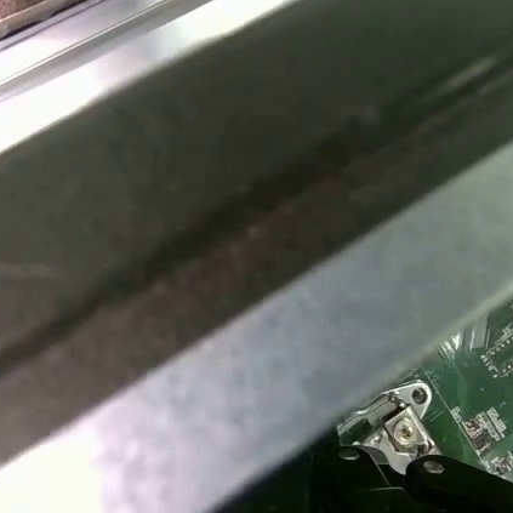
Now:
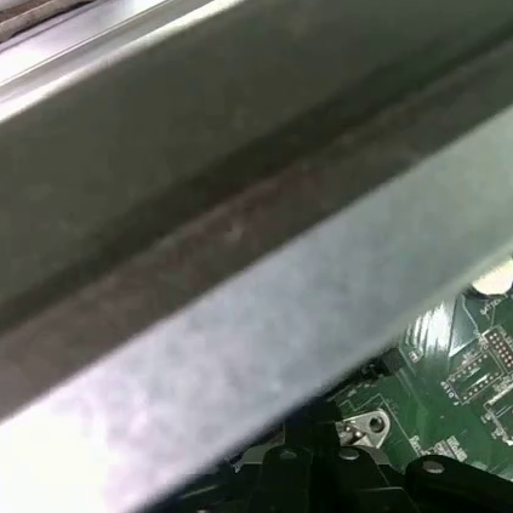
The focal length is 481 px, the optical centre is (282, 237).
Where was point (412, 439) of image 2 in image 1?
[454, 411]
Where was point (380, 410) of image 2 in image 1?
[422, 382]
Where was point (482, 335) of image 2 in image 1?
out of view
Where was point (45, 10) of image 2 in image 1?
out of view
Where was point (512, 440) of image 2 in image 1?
out of view
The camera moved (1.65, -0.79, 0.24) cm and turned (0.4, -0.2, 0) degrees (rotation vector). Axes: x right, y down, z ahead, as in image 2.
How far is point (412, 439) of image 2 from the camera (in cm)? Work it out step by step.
Same point in image 1: (454, 411)
Lens distortion: small
Corrected for the turn = (454, 411) rotated by (-0.4, 0.2, 0) degrees = (456, 415)
Parallax in x = 456 − 412 = 44 px
Pixels from centre = 456 − 282 = 174 px
Depth = (focal length × move right − pixels from centre × move ahead) ÷ parallax = (481 × 1.65 − 174 × 0.24) ÷ 44 = (793.65 − 41.76) ÷ 44 = 751.89 ÷ 44 = 17.1 cm
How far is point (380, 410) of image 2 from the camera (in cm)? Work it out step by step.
Same point in image 1: (422, 382)
Lens distortion: small
Corrected for the turn = (422, 382) rotated by (-0.4, 0.2, 0) degrees = (424, 386)
Parallax in x = 424 − 380 = 44 px
Pixels from centre = 424 − 282 = 142 px
Depth = (focal length × move right − pixels from centre × move ahead) ÷ parallax = (481 × 1.65 − 142 × 0.24) ÷ 44 = (793.65 − 34.08) ÷ 44 = 759.57 ÷ 44 = 17.3 cm
